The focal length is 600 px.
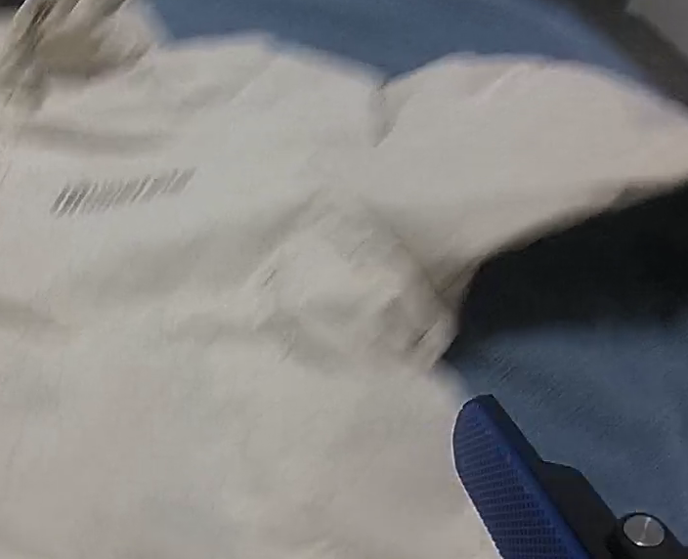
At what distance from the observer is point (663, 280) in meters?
0.34

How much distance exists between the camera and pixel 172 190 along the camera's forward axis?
0.33 m

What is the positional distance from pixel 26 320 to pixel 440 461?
0.20 m

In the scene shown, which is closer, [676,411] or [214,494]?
[214,494]

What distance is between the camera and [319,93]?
40.5cm

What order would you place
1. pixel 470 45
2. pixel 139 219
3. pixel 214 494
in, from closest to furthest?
1. pixel 214 494
2. pixel 139 219
3. pixel 470 45

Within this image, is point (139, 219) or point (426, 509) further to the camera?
point (139, 219)

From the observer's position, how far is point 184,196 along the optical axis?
1.044 ft

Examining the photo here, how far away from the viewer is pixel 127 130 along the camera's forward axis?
371mm

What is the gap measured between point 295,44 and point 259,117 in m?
0.13

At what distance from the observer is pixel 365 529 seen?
0.20 metres

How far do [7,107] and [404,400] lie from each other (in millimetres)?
341

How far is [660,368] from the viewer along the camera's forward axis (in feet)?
0.98

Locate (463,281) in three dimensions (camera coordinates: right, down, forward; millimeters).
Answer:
(57, 2, 280)

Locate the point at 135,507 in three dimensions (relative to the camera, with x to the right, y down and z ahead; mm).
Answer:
(-65, 76, 179)

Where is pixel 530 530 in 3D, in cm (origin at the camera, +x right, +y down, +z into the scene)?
(3.1, 3.9, 8.6)

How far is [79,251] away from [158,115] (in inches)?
5.24

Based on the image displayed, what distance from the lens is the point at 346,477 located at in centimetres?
20.7

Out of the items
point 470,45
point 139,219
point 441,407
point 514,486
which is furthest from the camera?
point 470,45

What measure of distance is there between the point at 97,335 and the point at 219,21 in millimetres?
360

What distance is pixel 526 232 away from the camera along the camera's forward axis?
26.4cm

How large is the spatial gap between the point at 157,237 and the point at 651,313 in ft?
0.93

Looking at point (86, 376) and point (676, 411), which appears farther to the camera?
point (676, 411)
